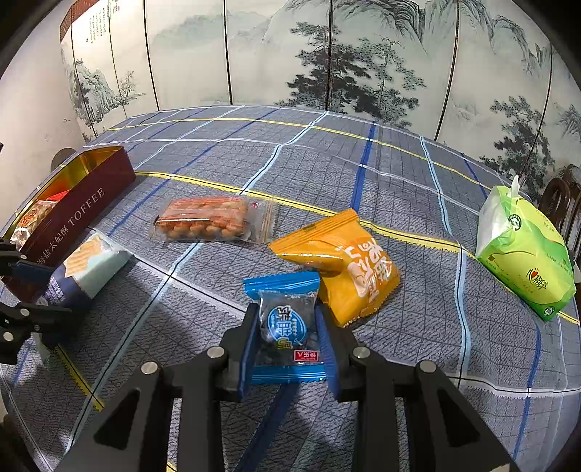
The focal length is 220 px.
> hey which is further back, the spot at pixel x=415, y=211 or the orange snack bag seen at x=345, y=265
the spot at pixel x=415, y=211
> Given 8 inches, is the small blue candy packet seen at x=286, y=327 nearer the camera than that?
yes
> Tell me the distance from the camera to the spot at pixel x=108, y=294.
5.2 inches
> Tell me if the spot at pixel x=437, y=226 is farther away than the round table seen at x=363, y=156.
no
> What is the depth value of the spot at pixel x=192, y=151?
11.0 inches
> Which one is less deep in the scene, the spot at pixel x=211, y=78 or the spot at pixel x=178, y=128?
the spot at pixel x=178, y=128
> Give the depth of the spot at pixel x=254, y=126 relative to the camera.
13.4 inches
